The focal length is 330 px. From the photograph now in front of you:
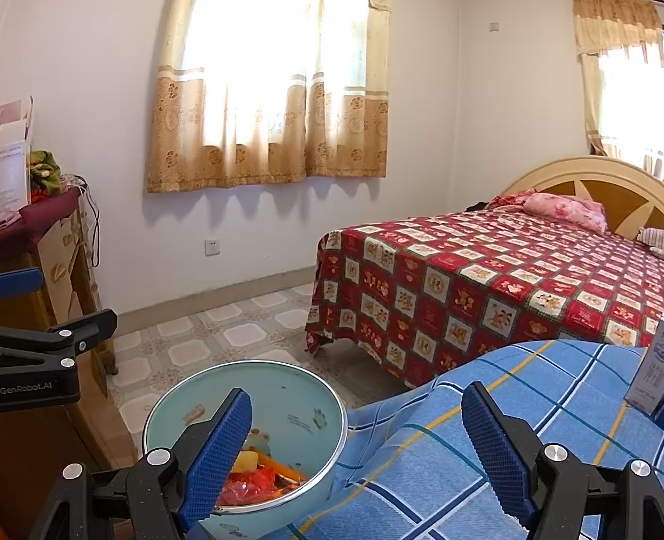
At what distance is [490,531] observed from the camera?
168 mm

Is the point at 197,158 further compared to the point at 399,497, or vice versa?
the point at 197,158

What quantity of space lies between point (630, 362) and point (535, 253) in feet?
2.26

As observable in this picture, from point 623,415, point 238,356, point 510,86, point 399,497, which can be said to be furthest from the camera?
point 510,86

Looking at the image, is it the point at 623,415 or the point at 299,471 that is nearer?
the point at 623,415

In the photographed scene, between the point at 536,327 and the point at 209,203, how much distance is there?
1581 mm

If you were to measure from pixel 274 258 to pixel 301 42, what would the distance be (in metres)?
1.32

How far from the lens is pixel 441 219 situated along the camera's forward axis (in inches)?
54.53

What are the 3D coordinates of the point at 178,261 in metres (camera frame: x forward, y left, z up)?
(1.633, 0.822, 0.060)

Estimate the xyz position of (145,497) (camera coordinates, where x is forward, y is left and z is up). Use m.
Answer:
(0.055, 0.045, -0.051)

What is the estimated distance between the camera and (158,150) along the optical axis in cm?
132.1

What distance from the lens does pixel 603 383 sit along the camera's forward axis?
322mm

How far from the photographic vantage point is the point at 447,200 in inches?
114.99

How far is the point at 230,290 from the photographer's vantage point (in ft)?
6.15

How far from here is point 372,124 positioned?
2.06m

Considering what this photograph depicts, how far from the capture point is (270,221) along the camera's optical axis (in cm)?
191.6

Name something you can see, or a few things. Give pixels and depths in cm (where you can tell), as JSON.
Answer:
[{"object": "white carton", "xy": [658, 373]}, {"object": "blue checked cloth", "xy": [465, 493], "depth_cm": 20.5}]

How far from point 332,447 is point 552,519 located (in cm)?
35.6
